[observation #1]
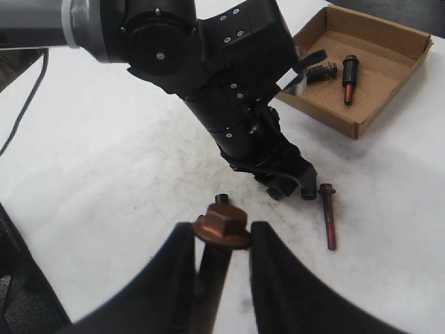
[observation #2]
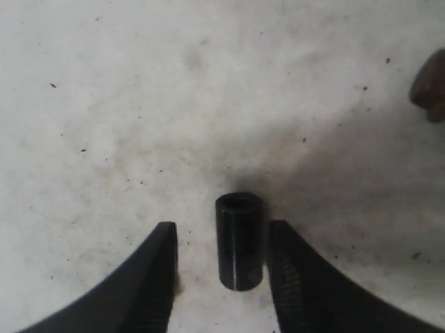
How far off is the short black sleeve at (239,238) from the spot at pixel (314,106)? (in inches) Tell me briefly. Somewhere around 2.1 inches.
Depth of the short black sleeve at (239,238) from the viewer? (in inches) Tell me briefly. About 4.9 inches from the camera.
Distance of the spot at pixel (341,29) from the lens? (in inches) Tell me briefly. That's 4.2 inches.
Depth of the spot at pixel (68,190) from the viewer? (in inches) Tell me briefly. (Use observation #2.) Somewhere near 7.1 inches.
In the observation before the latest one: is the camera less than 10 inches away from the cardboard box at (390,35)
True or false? False
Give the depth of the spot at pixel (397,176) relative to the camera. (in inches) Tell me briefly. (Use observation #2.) 4.4 inches, roughly.
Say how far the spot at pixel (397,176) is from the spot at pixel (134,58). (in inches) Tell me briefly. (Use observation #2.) Just about 4.3 inches.
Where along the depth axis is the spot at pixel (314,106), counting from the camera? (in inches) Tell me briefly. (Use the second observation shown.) About 4.6 inches.
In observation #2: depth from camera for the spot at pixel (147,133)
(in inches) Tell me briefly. About 5.8 inches.
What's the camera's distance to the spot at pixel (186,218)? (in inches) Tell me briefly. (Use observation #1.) About 18.0 inches from the camera.
